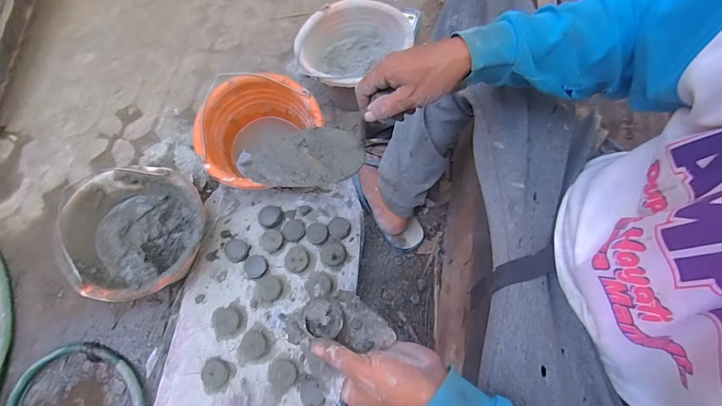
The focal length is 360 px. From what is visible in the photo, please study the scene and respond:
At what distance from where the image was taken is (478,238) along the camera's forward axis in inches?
25.77

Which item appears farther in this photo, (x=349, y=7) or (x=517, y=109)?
(x=349, y=7)

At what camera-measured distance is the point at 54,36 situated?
1011mm

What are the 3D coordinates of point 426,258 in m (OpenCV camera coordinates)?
(0.142, 0.120, 0.783)

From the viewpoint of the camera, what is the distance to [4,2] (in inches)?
36.60

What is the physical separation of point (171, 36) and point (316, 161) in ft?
2.85

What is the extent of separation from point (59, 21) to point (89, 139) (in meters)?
0.45

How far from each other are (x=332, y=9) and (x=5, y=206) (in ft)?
2.85

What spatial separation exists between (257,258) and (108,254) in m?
0.28

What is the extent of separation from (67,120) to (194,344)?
69.2 centimetres

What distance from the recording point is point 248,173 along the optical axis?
1.385 ft

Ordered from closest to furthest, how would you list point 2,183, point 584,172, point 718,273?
point 718,273
point 584,172
point 2,183

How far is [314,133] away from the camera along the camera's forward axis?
46.8 cm

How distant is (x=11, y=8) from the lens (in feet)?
3.00

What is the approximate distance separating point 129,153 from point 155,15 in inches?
18.60

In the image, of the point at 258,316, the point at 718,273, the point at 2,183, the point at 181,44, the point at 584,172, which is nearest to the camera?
the point at 718,273

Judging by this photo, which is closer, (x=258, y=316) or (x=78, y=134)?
(x=258, y=316)

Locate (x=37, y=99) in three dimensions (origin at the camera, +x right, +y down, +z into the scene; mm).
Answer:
(-839, -268, 932)

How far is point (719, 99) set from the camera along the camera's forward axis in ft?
0.78

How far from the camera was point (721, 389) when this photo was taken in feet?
0.82

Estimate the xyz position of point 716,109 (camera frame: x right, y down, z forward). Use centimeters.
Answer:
(24.0, -6.3, 24.2)

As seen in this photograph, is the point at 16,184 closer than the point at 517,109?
No

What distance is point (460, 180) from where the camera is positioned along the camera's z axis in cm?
78.1
